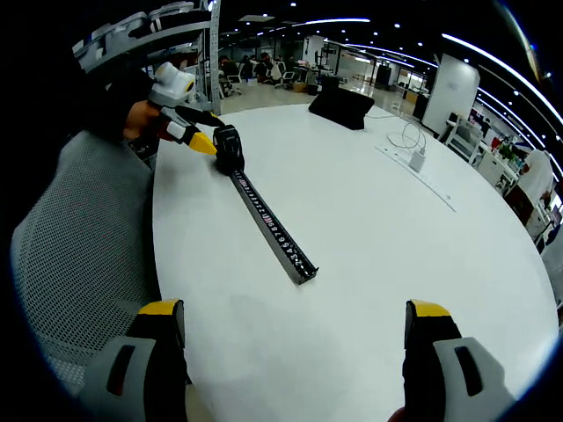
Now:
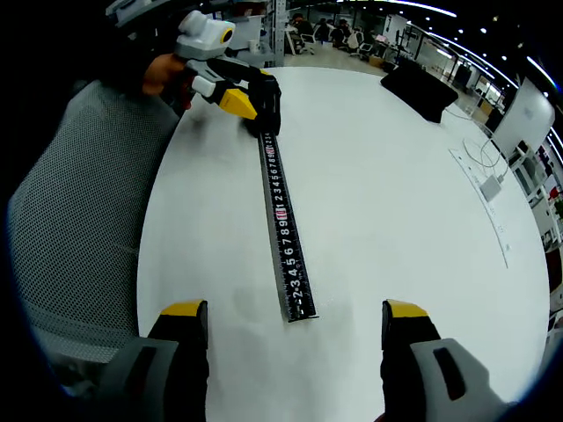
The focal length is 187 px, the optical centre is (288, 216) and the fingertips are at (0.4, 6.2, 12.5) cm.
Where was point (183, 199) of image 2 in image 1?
[184, 230]
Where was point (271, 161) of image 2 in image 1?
[246, 189]
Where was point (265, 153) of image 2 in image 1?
[240, 184]
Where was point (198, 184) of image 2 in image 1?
[192, 217]
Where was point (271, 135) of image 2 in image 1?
[239, 172]
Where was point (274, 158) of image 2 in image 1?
[247, 186]
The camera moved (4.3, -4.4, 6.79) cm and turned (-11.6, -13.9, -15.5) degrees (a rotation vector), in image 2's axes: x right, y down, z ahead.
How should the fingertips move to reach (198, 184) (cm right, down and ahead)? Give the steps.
In image 1: (192, 217)
Lens distortion: small
Without the rotation = (192, 217) rotated by (11.6, 13.9, 15.5) degrees = (249, 162)
Shift in x = 249 - 198 = 51 px
Pixels from centre = 249 - 288 = -39 px
Depth = (focal length * move right - pixels from centre * move ahead) / shift = (187 * 4.3 - (-39) * 6.79) / 51 = (804.1 - (-264.81)) / 51 = 1068.91 / 51 = 21.0 cm
Right of the camera: about -11.1 cm
Down from the camera: about -4.0 cm
Offset = (right, down, depth) - fingertips = (-11.1, -4.0, 21.0) - (0.4, 6.2, 12.5) = (-11.5, -10.2, 8.5) cm
Between the fingers? no
